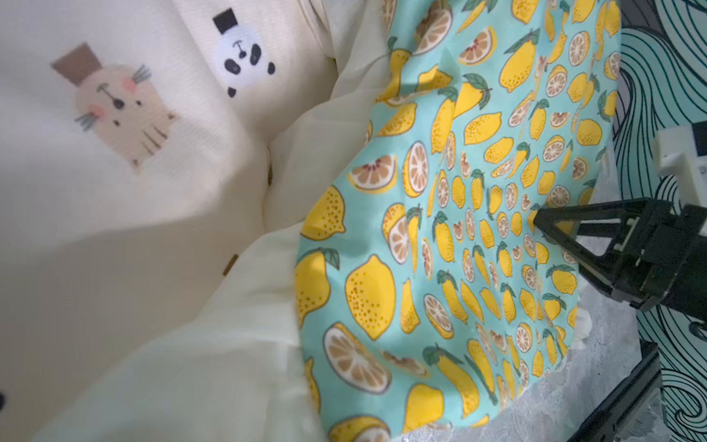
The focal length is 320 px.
What's nearer the camera in this picture, point x=151, y=260 or point x=340, y=423?
point x=340, y=423
What's nearer the camera in this picture, point x=347, y=178 or point x=220, y=76?
point x=347, y=178
What's nearer the camera in this picture, point x=477, y=91 or point x=705, y=96?
point x=477, y=91
Distance of point x=180, y=203 from the lens (cm)? Round it. Just the number.
11
